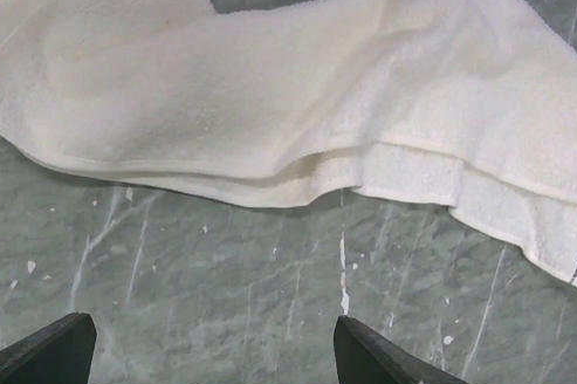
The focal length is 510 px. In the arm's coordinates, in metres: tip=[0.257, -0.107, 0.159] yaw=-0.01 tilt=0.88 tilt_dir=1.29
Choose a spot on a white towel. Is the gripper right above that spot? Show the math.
White towel: at (393, 90)
Spot straight below the gripper: (141, 280)
Offset right in the picture ≈ 0.152 m
Offset up in the picture ≈ 0.120 m
Picture right, in the arm's axes = (cos(yaw), sin(yaw)) = (cos(-0.01), sin(-0.01)) = (1.000, -0.010)
Picture up, in the arm's axes = (-sin(yaw), cos(yaw)) = (0.010, 1.000)
Move = offset right * picture right + offset up * picture up = 0.152 * (1.000, -0.010) + 0.120 * (0.010, 1.000) = (0.153, 0.118) m
Target = tip + move = (0.257, -0.107) + (0.153, 0.118) = (0.410, 0.011) m
Distance to move = sqrt(0.153^2 + 0.118^2) = 0.193 m
Lined up (within 0.02 m)? 0.193 >= 0.02, so no
